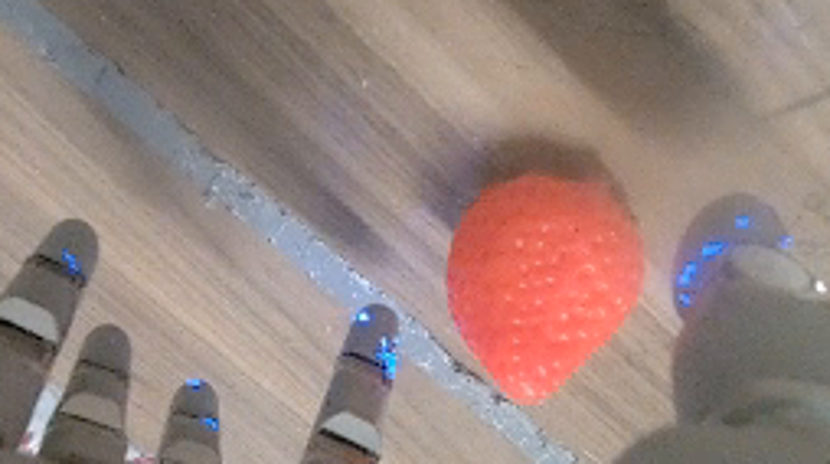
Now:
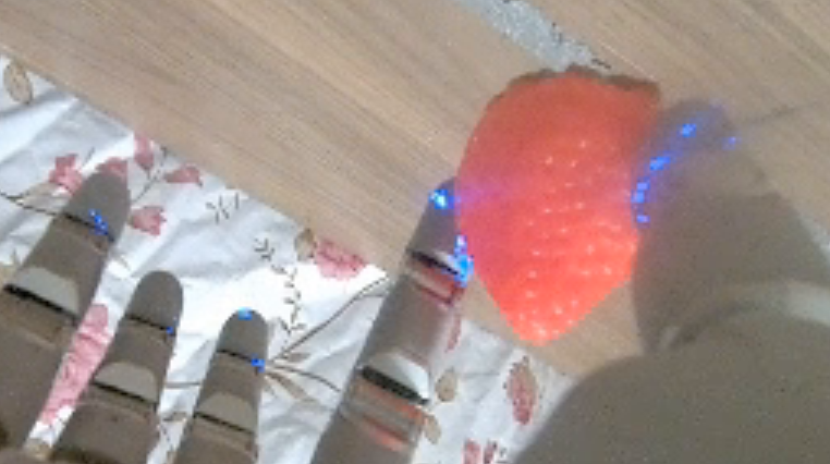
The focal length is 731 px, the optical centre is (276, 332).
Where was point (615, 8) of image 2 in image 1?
[601, 428]
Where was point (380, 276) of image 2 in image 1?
out of view
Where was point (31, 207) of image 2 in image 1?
out of view
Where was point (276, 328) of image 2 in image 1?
out of view
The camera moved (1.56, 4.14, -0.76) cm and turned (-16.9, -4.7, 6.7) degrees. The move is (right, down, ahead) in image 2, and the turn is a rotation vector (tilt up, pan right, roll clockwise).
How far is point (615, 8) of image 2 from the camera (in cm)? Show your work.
Same point in image 1: (601, 428)
Lens distortion: small, but non-square pixels can throw off triangulation
Depth by eye ≈ 23.0 cm
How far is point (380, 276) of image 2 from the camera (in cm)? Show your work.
Same point in image 1: out of view, so can't triangulate
Depth by eye ≈ 53.3 cm
